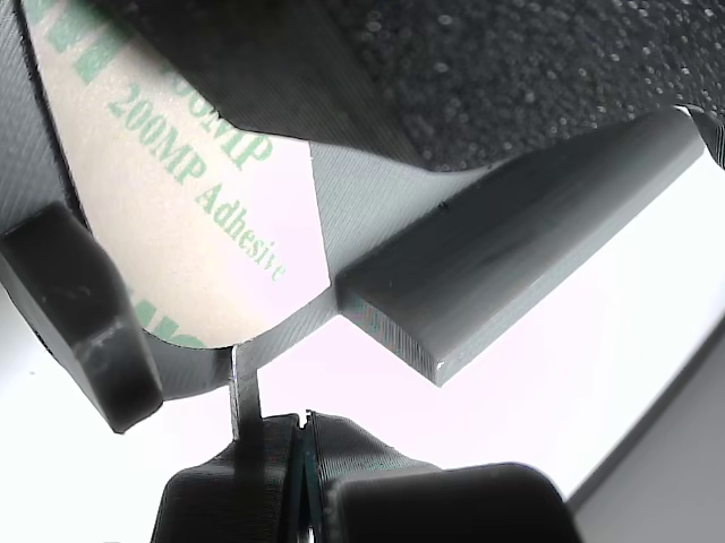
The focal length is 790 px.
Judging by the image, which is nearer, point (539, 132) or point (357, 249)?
point (539, 132)

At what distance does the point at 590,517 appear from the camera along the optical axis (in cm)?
64.6

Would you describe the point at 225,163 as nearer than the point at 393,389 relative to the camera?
Yes

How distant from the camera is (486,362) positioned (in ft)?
1.005

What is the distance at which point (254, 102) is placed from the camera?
6.3cm

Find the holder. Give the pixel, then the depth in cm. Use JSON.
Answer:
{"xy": [499, 273], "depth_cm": 11.9}

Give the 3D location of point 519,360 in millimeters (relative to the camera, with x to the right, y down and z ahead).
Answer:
(62, 30, 332)

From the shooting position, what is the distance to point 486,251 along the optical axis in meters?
0.122

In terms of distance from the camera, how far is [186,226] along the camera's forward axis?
3.53 inches

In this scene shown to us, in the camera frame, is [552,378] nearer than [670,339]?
Yes

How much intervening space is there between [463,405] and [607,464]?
0.353 m

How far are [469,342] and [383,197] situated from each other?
25mm

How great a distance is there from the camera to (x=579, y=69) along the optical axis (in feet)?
0.182

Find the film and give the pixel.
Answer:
(170, 205)

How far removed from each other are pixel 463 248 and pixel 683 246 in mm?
361

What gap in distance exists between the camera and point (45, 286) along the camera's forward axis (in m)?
0.064

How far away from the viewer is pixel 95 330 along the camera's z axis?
0.062m

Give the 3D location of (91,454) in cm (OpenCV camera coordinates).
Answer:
(-6.8, 4.0, 17.3)

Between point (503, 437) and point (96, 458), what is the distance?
0.238 metres
